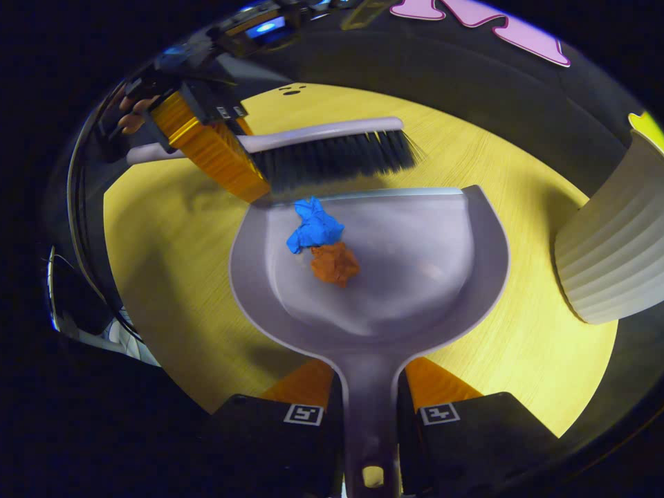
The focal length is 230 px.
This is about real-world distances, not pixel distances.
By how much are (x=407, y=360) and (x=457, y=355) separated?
67 mm

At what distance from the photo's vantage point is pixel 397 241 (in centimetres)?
16.8

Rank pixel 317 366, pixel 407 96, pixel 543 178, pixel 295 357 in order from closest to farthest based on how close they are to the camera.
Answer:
pixel 317 366 < pixel 295 357 < pixel 543 178 < pixel 407 96

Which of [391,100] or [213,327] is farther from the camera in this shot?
[391,100]

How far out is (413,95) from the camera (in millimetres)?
373

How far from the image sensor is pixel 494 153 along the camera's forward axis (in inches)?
10.52

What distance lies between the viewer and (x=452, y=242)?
0.511 ft

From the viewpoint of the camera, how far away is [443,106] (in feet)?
1.160

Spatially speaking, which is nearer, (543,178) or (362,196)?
(362,196)

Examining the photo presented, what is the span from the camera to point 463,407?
0.052 meters

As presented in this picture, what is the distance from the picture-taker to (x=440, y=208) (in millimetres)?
164

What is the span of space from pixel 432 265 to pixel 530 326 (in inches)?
4.86

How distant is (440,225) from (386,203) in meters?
0.049

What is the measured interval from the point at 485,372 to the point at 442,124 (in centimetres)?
44.3

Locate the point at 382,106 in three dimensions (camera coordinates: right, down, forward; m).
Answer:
(0.089, -0.335, 0.361)

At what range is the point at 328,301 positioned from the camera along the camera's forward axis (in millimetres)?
162

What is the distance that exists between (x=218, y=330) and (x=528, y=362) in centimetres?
28.5

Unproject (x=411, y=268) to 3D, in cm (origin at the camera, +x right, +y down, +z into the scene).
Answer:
(6.0, 1.6, 15.9)

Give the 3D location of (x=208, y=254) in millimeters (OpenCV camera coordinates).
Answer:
(-135, 5, 214)

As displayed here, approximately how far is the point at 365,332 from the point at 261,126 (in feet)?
1.404

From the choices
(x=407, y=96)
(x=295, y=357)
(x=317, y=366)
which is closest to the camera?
(x=317, y=366)

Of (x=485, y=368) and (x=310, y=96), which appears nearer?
(x=485, y=368)

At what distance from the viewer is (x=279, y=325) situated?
137 mm
